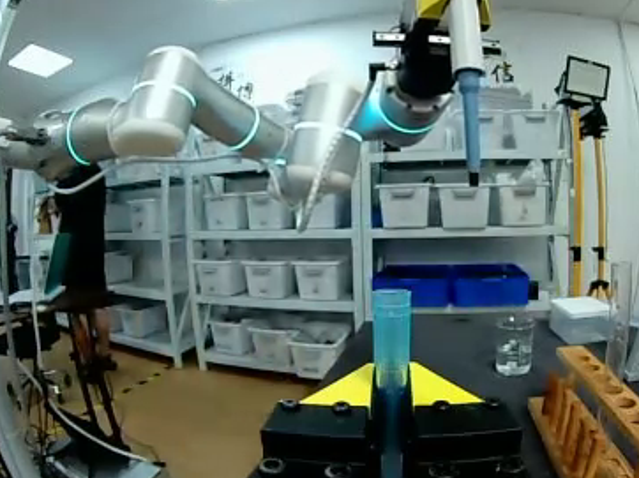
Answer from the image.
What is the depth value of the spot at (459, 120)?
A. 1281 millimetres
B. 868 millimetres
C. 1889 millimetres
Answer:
C
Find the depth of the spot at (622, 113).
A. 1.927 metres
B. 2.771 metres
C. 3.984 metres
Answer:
A
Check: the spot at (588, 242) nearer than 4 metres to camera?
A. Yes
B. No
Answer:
A
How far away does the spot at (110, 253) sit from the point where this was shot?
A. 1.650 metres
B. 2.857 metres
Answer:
B
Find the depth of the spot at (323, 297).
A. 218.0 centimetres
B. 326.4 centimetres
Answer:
A
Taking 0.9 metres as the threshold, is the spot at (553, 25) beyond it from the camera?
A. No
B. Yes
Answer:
B
